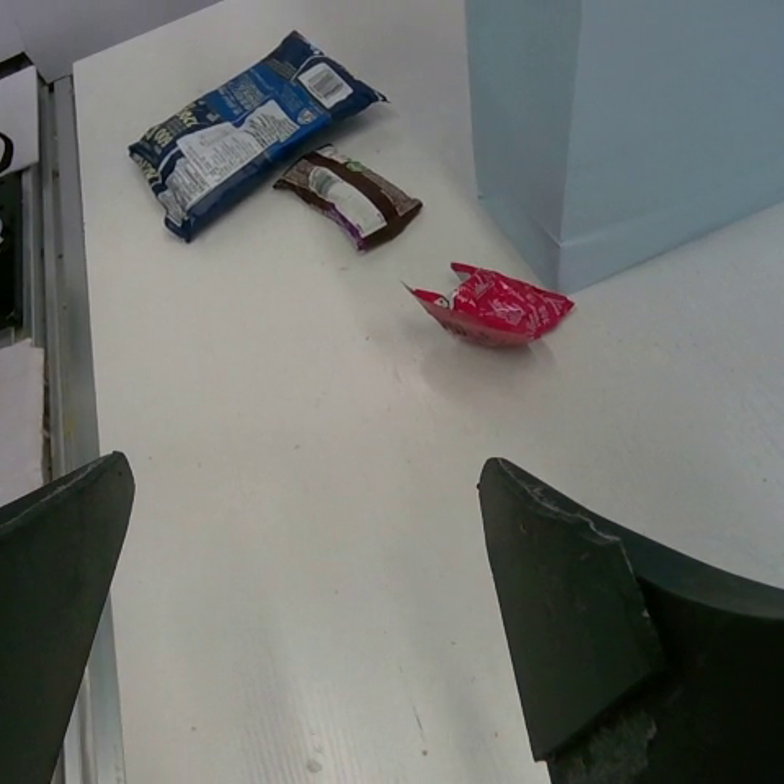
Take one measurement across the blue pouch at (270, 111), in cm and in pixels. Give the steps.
Actual span ≈ 18.7 cm
Edge pixels: (155, 195), (337, 64)
Span in pixels = √((337 - 155)² + (195 - 64)²) = 224 px
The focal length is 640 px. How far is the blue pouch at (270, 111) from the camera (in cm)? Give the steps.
Distance = focal length · actual span / span in pixels = 640 · 18.7 / 224 = 53.4 cm
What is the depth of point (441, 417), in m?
0.391
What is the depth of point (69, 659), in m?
0.115
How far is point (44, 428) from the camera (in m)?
0.467
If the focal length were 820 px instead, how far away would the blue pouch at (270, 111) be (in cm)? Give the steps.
Distance = focal length · actual span / span in pixels = 820 · 18.7 / 224 = 68.5 cm
